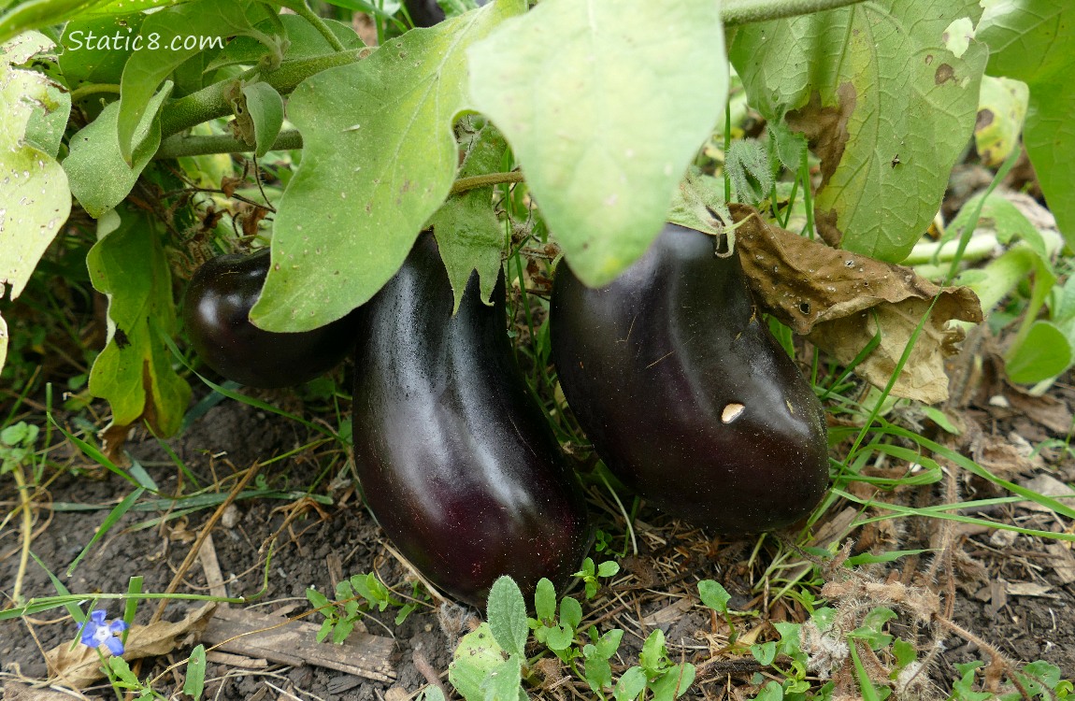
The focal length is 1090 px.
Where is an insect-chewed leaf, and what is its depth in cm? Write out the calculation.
Position in the image: (136, 327)
Edge pixels: (124, 208), (155, 430)
Apparent size = √((155 - 124)² + (430 - 208)²) = 224 px
True size ≈ 9.3 cm
Distance = focal length · true size / apparent size = 1090 · 9.3 / 224 = 45.3 cm
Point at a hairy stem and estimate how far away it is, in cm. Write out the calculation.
Position in the image: (219, 92)
Edge pixels: (160, 121), (371, 49)
Apparent size = √((371 - 160)² + (121 - 49)²) = 223 px
True size ≈ 8.4 cm
Distance = focal length · true size / apparent size = 1090 · 8.4 / 223 = 41.1 cm
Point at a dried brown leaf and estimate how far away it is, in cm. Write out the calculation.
Position in the image: (855, 305)
Edge pixels: (736, 240), (951, 354)
Apparent size = √((951 - 736)² + (354 - 240)²) = 243 px
True size ≈ 9.4 cm
Distance = focal length · true size / apparent size = 1090 · 9.4 / 243 = 42.2 cm
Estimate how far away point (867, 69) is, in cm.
42.1
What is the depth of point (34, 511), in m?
0.473
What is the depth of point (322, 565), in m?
0.440
